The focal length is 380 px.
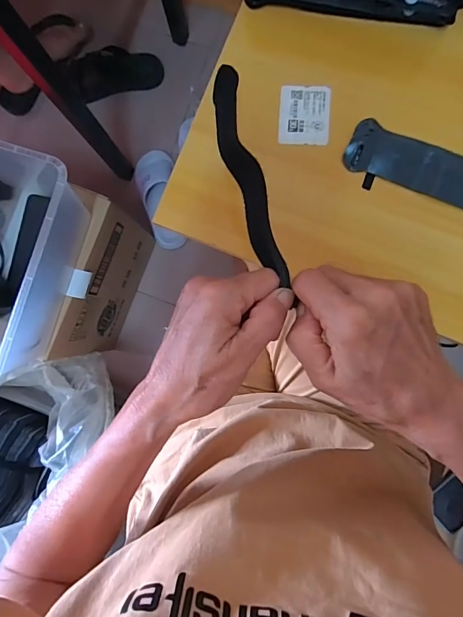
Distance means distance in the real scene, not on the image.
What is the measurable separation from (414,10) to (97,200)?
46.9 cm

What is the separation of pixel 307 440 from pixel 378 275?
0.171 meters

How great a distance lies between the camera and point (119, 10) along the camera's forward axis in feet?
3.025

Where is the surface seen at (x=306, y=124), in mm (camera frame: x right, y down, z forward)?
(74, -182, 376)

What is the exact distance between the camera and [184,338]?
0.216 metres

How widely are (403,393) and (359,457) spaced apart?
15.1cm

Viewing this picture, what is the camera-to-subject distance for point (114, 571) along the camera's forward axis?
217 mm

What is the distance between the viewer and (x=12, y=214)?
2.011ft

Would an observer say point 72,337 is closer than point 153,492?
No

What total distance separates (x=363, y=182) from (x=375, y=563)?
0.313 m

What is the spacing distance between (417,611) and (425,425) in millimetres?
93

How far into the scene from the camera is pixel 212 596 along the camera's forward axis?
0.634 ft

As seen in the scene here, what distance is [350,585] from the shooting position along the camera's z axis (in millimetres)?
209

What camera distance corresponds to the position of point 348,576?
213 millimetres

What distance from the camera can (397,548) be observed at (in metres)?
0.241

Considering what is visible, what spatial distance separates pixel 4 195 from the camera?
0.612 metres

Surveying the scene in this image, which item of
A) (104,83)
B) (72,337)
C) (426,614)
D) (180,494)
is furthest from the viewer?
(104,83)

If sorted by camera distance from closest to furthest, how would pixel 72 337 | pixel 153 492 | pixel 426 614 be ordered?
pixel 426 614, pixel 153 492, pixel 72 337

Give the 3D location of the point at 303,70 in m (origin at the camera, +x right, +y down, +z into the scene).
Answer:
(0.071, -0.237, 0.379)

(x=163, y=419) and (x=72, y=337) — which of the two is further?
(x=72, y=337)

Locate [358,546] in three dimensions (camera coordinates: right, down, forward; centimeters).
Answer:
(7.8, 14.6, 23.4)

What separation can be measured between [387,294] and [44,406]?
0.626m

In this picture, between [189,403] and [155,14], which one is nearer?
[189,403]
